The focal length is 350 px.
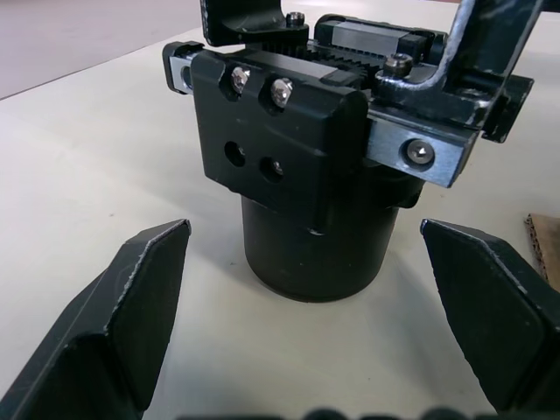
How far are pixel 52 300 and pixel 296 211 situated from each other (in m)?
0.081

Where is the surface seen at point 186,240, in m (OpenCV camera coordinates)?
(-0.027, 0.009, 0.099)

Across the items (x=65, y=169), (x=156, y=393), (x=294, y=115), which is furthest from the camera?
(x=65, y=169)

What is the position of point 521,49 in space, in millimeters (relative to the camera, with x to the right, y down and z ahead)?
(39, -26, 55)

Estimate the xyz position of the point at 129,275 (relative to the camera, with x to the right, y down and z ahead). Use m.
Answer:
(-0.029, 0.013, 0.066)

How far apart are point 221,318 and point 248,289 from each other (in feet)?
0.041

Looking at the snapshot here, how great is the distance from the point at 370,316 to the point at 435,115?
2.46 inches

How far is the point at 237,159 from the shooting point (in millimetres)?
75

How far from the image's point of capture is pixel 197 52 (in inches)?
3.28

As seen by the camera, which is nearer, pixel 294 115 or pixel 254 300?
pixel 294 115

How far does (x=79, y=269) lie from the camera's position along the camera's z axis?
0.108m

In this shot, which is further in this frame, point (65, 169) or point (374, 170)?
point (65, 169)

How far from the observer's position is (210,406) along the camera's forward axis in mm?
82

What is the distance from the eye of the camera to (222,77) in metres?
0.066

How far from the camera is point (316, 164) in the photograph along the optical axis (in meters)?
0.062

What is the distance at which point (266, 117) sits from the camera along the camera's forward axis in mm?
62

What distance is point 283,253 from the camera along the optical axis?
0.095 m

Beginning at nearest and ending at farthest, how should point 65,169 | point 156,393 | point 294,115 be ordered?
1. point 294,115
2. point 156,393
3. point 65,169

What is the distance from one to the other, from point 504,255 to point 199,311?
0.257 ft

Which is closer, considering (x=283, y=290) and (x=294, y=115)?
(x=294, y=115)

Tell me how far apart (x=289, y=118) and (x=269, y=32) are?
3.8 centimetres

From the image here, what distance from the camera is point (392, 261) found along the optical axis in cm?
11.8

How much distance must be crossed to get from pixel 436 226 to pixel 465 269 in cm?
1.6
